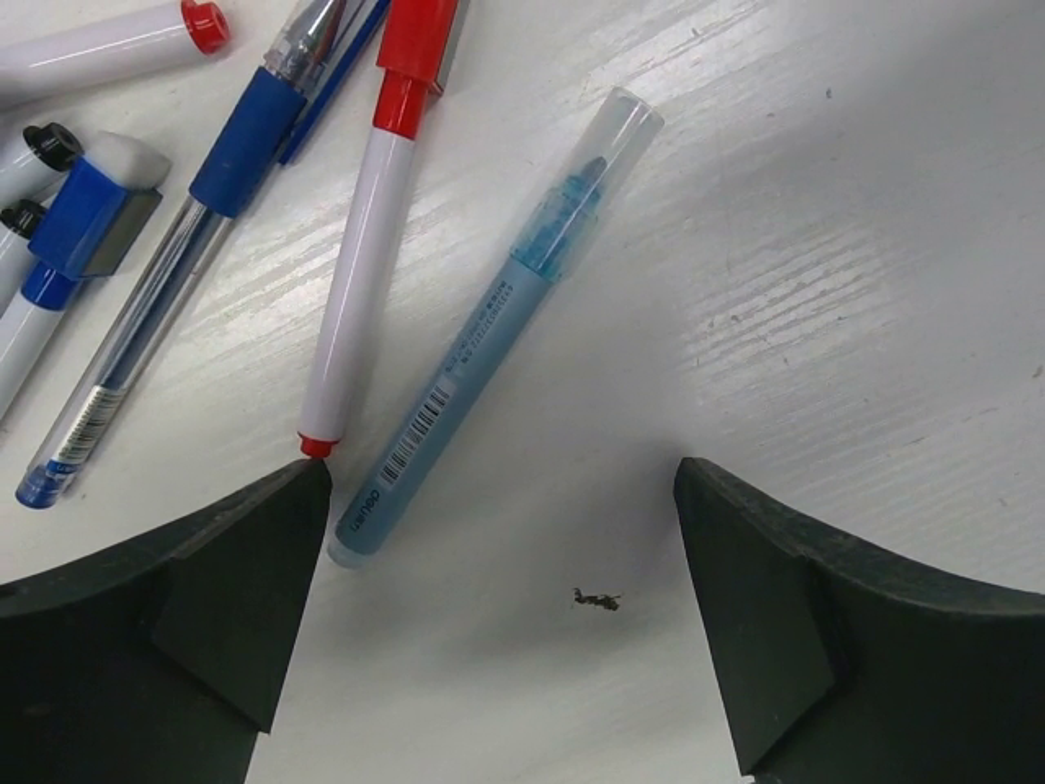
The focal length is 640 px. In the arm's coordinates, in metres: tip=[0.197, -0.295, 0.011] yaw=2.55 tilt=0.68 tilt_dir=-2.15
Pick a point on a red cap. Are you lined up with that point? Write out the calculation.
Red cap: pixel (201, 33)
Going straight down, the gripper lands at: (502, 469)
Gap right in the image ≈ -0.056 m
Gap up in the image ≈ 0.091 m
Image right, in the arm's axes = (cos(yaw), sin(yaw)) = (cos(2.55), sin(2.55)) = (-0.830, 0.558)
Image up, in the arm's axes = (-sin(yaw), cos(yaw)) = (-0.558, -0.830)
Move = gap right * image right + gap up * image up = -0.056 * (-0.830, 0.558) + 0.091 * (-0.558, -0.830) = (-0.004, -0.107) m
Target = tip + move = (0.197, -0.295) + (-0.004, -0.107) = (0.193, -0.402) m
Length of the move = sqrt((-0.004)^2 + (-0.107)^2) = 0.107 m
Lined up (within 0.02 m)? 0.107 >= 0.02, so no
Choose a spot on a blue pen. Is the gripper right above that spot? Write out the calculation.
Blue pen: pixel (281, 89)
Going straight down, the gripper lands at: (502, 469)
Gap right in the image ≈ -0.041 m
Gap up in the image ≈ 0.081 m
Image right, in the arm's axes = (cos(yaw), sin(yaw)) = (cos(2.55), sin(2.55)) = (-0.830, 0.558)
Image up, in the arm's axes = (-sin(yaw), cos(yaw)) = (-0.558, -0.830)
Move = gap right * image right + gap up * image up = -0.041 * (-0.830, 0.558) + 0.081 * (-0.558, -0.830) = (-0.011, -0.090) m
Target = tip + move = (0.197, -0.295) + (-0.011, -0.090) = (0.186, -0.385) m
Length of the move = sqrt((-0.011)^2 + (-0.090)^2) = 0.091 m
Lined up (within 0.02 m)? 0.091 >= 0.02, so no
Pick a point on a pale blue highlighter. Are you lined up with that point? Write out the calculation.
Pale blue highlighter: pixel (552, 240)
Going straight down, the gripper lands at: (502, 469)
Gap right in the image ≈ 0.011 m
Gap up in the image ≈ 0.052 m
Image right, in the arm's axes = (cos(yaw), sin(yaw)) = (cos(2.55), sin(2.55)) = (-0.830, 0.558)
Image up, in the arm's axes = (-sin(yaw), cos(yaw)) = (-0.558, -0.830)
Move = gap right * image right + gap up * image up = 0.011 * (-0.830, 0.558) + 0.052 * (-0.558, -0.830) = (-0.038, -0.037) m
Target = tip + move = (0.197, -0.295) + (-0.038, -0.037) = (0.159, -0.332) m
Length of the move = sqrt((-0.038)^2 + (-0.037)^2) = 0.053 m
Lined up (within 0.02 m)? 0.053 >= 0.02, so no
